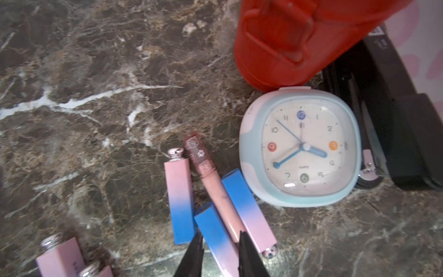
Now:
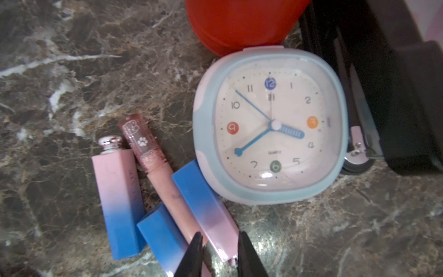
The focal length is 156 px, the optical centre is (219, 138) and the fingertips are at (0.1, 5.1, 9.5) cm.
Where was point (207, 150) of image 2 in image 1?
[254, 163]
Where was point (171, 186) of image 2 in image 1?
[221, 188]
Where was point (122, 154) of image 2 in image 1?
[186, 162]
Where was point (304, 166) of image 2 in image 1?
[326, 179]
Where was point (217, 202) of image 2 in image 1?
[257, 204]
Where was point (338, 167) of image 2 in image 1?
[353, 182]
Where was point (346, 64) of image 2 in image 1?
[358, 100]
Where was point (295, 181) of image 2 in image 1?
[319, 190]
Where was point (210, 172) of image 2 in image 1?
[256, 179]
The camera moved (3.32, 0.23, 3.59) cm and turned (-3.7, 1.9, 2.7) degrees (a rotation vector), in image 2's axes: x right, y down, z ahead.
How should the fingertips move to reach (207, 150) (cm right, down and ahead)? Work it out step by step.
In image 1: (254, 163)
Lens distortion: small
With the camera's turn undone = (254, 163) rotated by (3.7, -1.9, -2.7) degrees = (249, 151)
Disparity in x = 249 - 207 = 42 px
Pixels from centre = 249 - 219 = 30 px
Depth = (focal length * move right - pixels from centre * move ahead) / disparity = (156 * 3.32 - 30 * 3.59) / 42 = (517.92 - 107.7) / 42 = 410.22 / 42 = 9.8 cm
Right of the camera = (x - centre x) * depth / focal length = (207 - 219) * 9.8 / 156 = -0.8 cm
Down from the camera = (y - centre y) * depth / focal length = (150 - 138) * 9.8 / 156 = 0.8 cm
From the fingertips = (right, down, depth) - fingertips = (-0.8, 0.8, 9.8) - (0.1, 5.1, 9.5) = (-0.9, -4.3, 0.3) cm
If I closed now, would that point be between the fingertips? no
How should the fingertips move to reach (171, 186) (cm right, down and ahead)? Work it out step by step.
In image 1: (221, 188)
Lens distortion: small
With the camera's turn undone = (221, 188) rotated by (3.7, -1.9, -2.7) degrees = (218, 177)
Disparity in x = 218 - 171 = 47 px
Pixels from centre = 218 - 219 = -1 px
Depth = (focal length * move right - pixels from centre * move ahead) / disparity = (156 * 3.32 - (-1) * 3.59) / 47 = (517.92 - (-3.59)) / 47 = 521.51 / 47 = 11.1 cm
Right of the camera ~ -3.5 cm
Down from the camera ~ 3.1 cm
From the fingertips = (right, down, depth) - fingertips = (-3.5, 3.1, 11.1) - (0.1, 5.1, 9.5) = (-3.6, -2.0, 1.6) cm
If I closed now, would that point be between the fingertips? no
